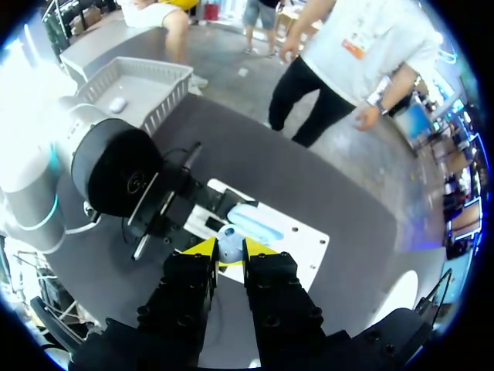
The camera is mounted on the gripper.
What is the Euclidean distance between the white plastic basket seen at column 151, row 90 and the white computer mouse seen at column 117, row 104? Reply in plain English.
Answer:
Roughly 0.108m.
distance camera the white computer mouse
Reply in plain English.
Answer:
Looks like 0.321m.
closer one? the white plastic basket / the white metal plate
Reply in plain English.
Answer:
The white metal plate is the nearer one.
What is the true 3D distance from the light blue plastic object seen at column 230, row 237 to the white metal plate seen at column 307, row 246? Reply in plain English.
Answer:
roughly 0.254m
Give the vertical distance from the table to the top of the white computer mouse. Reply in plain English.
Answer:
Its top is 0.024m up.
